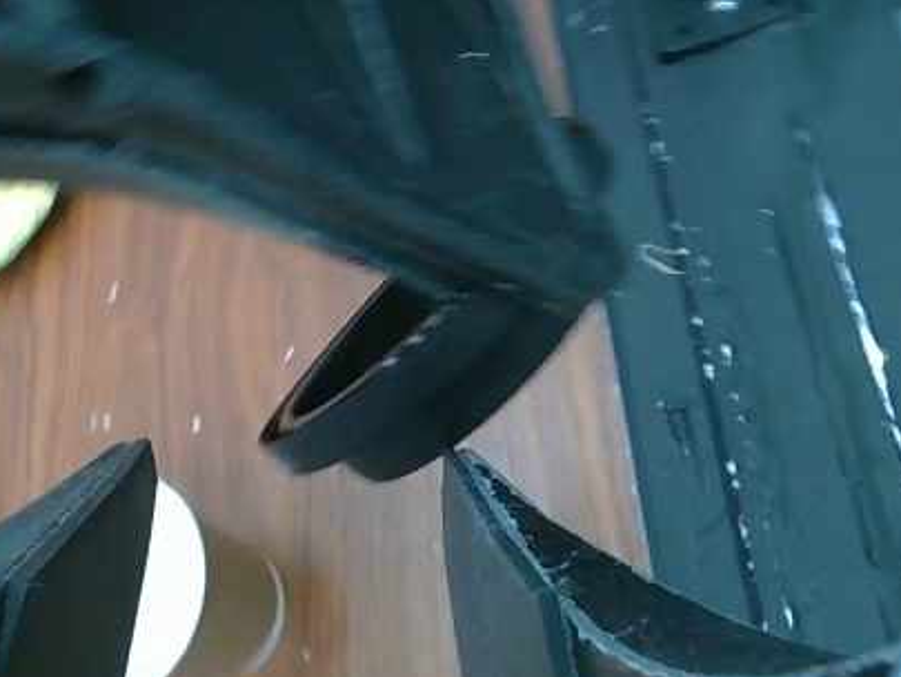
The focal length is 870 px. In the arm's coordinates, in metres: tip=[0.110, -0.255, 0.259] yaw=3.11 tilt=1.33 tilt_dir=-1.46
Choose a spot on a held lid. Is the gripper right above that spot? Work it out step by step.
Held lid: at (408, 395)
Spot straight below the gripper: (295, 466)
Error right in the picture ≈ 0.024 m
Error up in the picture ≈ 0.007 m
Picture right, in the arm's axes = (cos(yaw), sin(yaw)) = (cos(3.11), sin(3.11)) = (-1.000, 0.032)
Picture up, in the arm's axes = (-sin(yaw), cos(yaw)) = (-0.032, -1.000)
Move = error right × picture right + error up × picture up = 0.024 × (-1.000, 0.032) + 0.007 × (-0.032, -1.000) = (-0.024, -0.006) m
Target = tip + move = (0.110, -0.255) + (-0.024, -0.006) = (0.086, -0.261) m
Length of the move = √((-0.024)² + (-0.006)²) = 0.025 m
Lined up (within 0.02 m)? 0.025 ≥ 0.02, so no
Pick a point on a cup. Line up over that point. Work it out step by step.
Cup: at (185, 597)
Spot straight below the gripper: (295, 466)
Error right in the picture ≈ -0.136 m
Error up in the picture ≈ 0.007 m, after correcting for the viewing angle (in raw pixels, the point is below the landing spot)
Picture right, in the arm's axes = (cos(yaw), sin(yaw)) = (cos(3.11), sin(3.11)) = (-1.000, 0.032)
Picture up, in the arm's axes = (-sin(yaw), cos(yaw)) = (-0.032, -1.000)
Move = error right × picture right + error up × picture up = -0.136 × (-1.000, 0.032) + 0.007 × (-0.032, -1.000) = (0.136, -0.011) m
Target = tip + move = (0.110, -0.255) + (0.136, -0.011) = (0.246, -0.266) m
Length of the move = √(0.136² + (-0.011)²) = 0.136 m
Lined up before the move (within 0.02 m)? 0.136 ≥ 0.02, so no
